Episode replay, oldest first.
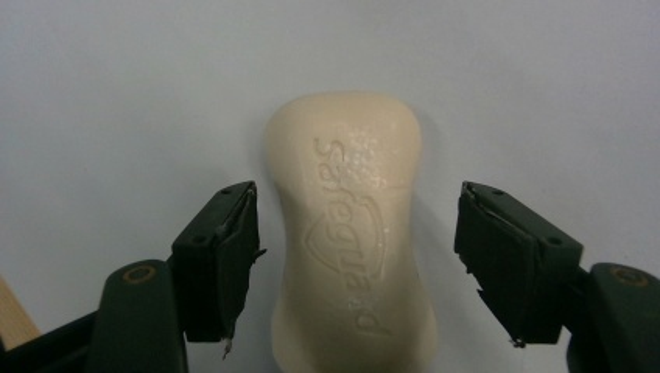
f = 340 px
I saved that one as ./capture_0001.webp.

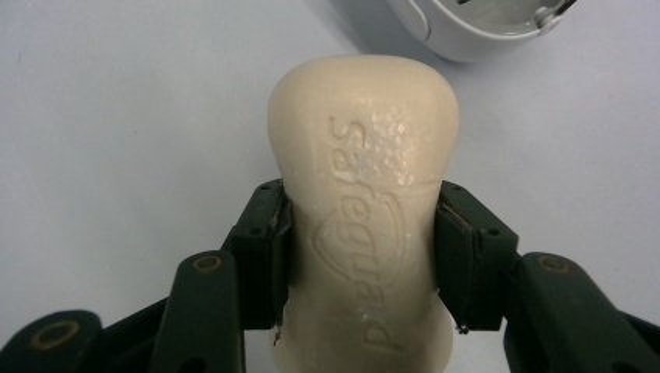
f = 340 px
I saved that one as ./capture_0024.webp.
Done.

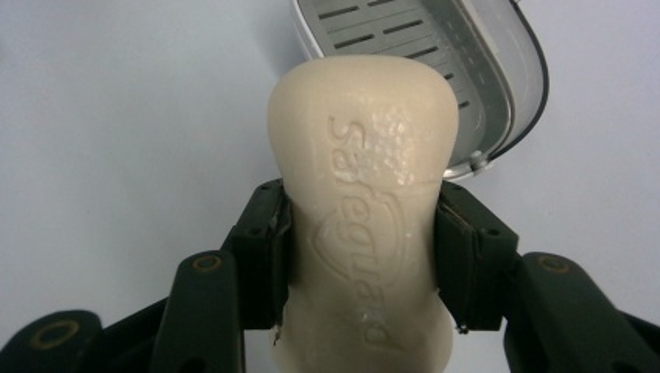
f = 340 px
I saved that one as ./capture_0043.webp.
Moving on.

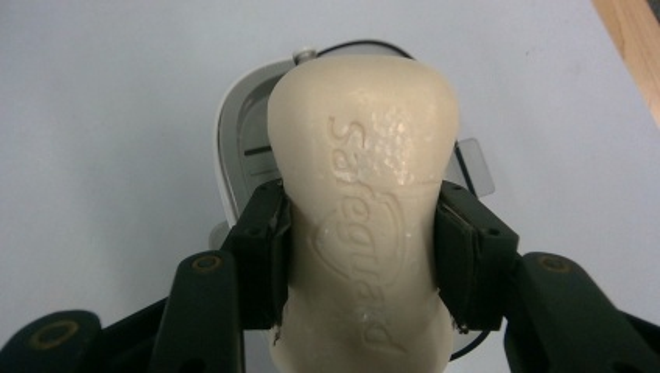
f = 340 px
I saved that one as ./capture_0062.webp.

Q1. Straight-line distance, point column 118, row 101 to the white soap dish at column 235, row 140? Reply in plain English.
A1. Around 4 inches.

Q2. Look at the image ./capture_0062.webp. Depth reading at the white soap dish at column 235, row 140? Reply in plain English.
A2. I'd estimate 4 inches.

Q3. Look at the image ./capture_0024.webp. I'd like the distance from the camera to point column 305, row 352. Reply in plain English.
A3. Close to 3 inches.

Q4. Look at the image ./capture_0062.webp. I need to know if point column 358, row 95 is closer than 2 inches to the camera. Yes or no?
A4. No.

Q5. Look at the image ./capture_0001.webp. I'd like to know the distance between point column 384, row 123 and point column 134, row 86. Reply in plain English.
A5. My estimate is 4 inches.

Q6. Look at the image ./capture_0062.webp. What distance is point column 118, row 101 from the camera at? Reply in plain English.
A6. Roughly 7 inches from the viewpoint.

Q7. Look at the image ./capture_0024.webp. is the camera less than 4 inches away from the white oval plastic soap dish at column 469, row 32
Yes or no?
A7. No.

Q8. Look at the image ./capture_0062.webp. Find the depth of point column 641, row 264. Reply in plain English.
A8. It's 7 inches away.

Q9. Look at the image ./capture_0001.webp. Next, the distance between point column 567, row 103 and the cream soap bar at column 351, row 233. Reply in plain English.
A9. Around 4 inches.

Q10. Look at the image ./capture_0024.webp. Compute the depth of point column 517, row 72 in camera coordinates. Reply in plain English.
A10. It's roughly 7 inches from the lens.

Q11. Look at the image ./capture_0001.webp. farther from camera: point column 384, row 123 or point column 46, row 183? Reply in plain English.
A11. I'd go with point column 46, row 183.

